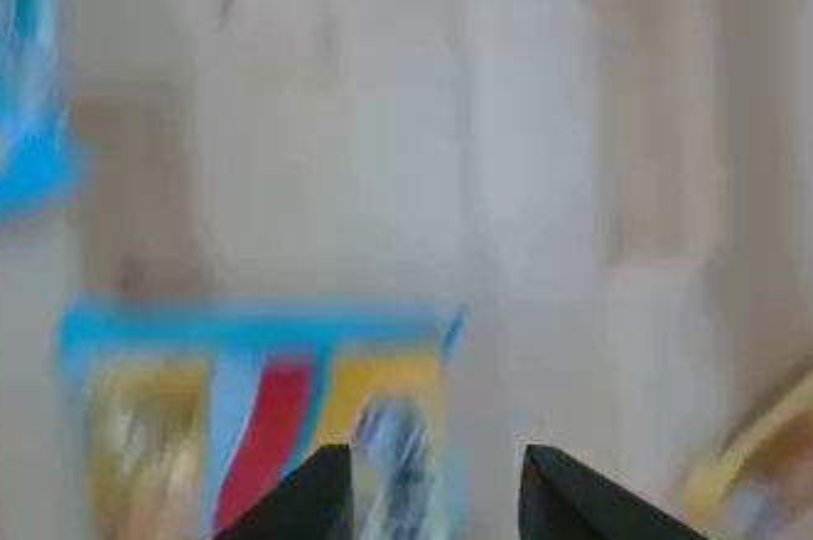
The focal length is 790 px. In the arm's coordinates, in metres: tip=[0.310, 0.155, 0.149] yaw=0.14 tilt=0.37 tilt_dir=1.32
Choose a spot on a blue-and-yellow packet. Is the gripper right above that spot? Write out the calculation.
Blue-and-yellow packet: at (268, 420)
Where the gripper would land: (345, 394)
Offset right in the picture ≈ -0.025 m
Offset up in the picture ≈ -0.009 m
Picture right, in the arm's axes = (cos(yaw), sin(yaw)) = (cos(0.14), sin(0.14)) = (0.990, 0.140)
Picture up, in the arm's axes = (-sin(yaw), cos(yaw)) = (-0.140, 0.990)
Move = offset right × picture right + offset up × picture up = -0.025 × (0.990, 0.140) + (-0.009) × (-0.140, 0.990) = (-0.023, -0.012) m
Goal = tip + move = (0.310, 0.155) + (-0.023, -0.012) = (0.287, 0.143) m
Length of the move = √((-0.023)² + (-0.012)²) = 0.026 m
Lined up (within 0.02 m)? 0.026 ≥ 0.02, so no
